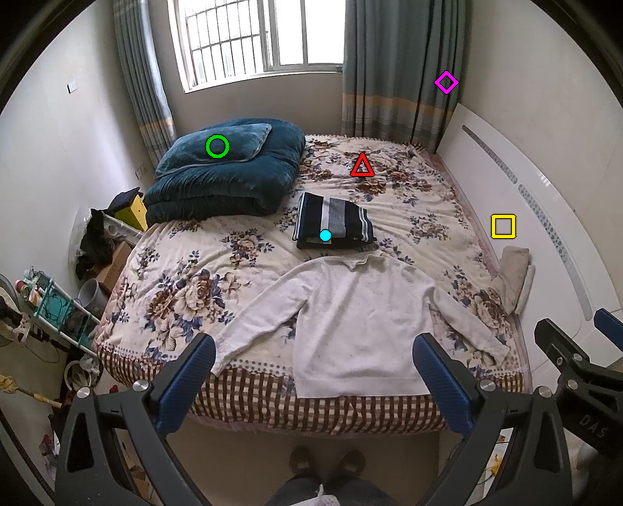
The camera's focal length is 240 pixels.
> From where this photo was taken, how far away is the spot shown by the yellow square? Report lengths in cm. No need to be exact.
Roughly 91 cm
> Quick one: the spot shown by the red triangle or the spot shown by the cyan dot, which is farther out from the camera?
The spot shown by the red triangle
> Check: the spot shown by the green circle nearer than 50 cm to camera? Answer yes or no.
No
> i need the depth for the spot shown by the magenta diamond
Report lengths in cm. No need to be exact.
Roughly 120 cm
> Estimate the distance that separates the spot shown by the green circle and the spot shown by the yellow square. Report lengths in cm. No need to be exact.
Roughly 154 cm
